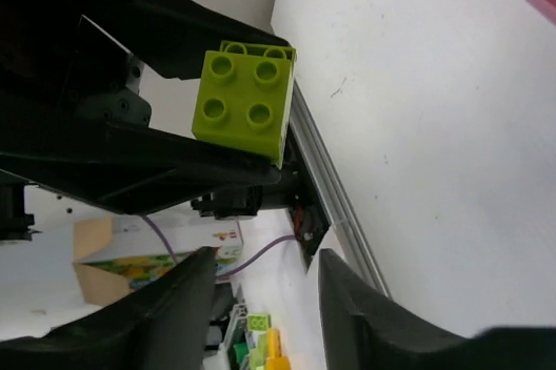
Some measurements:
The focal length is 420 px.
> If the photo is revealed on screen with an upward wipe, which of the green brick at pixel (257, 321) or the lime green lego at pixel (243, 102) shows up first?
The green brick
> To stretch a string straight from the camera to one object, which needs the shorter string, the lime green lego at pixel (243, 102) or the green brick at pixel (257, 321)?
The lime green lego
